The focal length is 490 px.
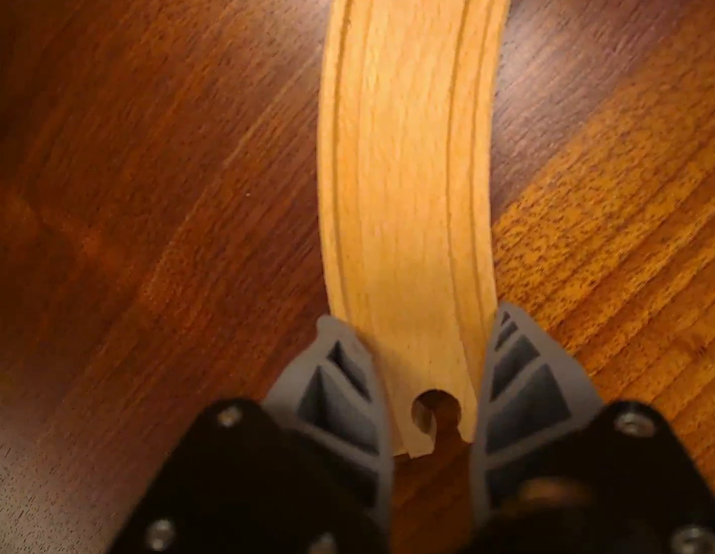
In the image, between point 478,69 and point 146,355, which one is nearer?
point 478,69

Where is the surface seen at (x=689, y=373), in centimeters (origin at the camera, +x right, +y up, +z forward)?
(8.9, -2.9, 12.3)

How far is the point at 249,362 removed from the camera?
0.471 feet

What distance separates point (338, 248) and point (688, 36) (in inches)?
4.18

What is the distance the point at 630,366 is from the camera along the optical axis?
125 millimetres

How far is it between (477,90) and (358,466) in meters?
0.079

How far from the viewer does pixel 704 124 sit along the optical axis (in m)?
0.109

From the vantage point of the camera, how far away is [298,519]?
0.067 m

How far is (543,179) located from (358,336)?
0.061 m

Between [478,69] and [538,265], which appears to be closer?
[478,69]

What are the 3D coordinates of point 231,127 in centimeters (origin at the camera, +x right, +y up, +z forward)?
(-3.5, 3.9, 13.1)

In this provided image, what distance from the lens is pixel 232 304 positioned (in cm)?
14.1

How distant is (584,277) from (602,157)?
1.26 inches

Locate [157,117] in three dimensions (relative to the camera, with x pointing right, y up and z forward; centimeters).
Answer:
(-5.7, 4.3, 13.4)

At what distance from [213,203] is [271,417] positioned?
71 mm

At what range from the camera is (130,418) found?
0.507ft

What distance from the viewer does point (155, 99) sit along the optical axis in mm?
134

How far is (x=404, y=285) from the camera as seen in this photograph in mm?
115

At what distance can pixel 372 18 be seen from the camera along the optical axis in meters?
0.101

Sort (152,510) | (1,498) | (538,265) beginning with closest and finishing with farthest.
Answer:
1. (152,510)
2. (538,265)
3. (1,498)

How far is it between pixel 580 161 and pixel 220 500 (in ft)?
0.351

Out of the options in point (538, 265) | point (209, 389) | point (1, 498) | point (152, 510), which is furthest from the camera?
point (1, 498)

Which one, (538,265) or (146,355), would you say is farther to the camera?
(146,355)
